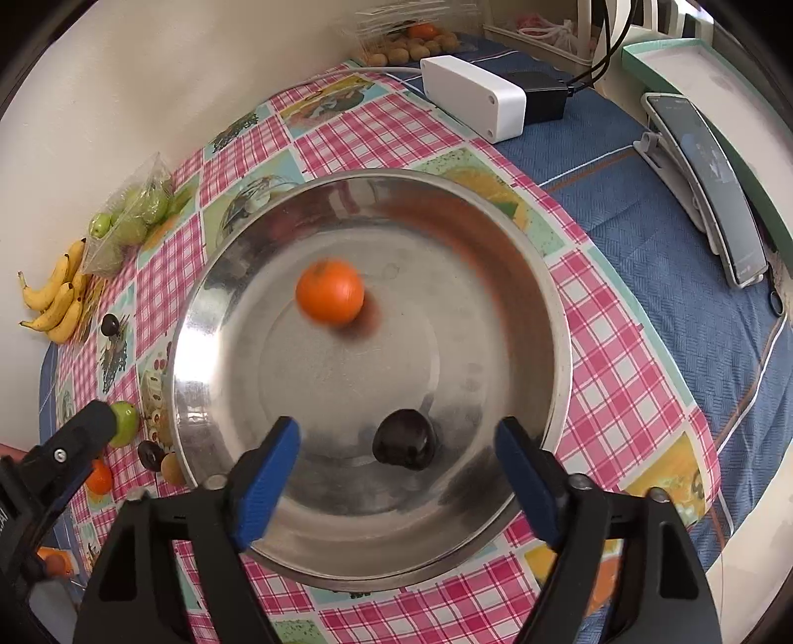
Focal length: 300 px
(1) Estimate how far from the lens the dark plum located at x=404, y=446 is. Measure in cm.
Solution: Looks like 13.0 centimeters.
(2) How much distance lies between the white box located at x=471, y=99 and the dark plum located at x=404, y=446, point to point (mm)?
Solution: My estimate is 250 millimeters.
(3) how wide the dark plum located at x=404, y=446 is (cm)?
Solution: Roughly 3.0 centimeters.
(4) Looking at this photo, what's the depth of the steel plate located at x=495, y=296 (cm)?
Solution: 15.4 centimeters from the camera.
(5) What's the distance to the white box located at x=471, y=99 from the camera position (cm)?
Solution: Estimated at 18.0 centimeters.
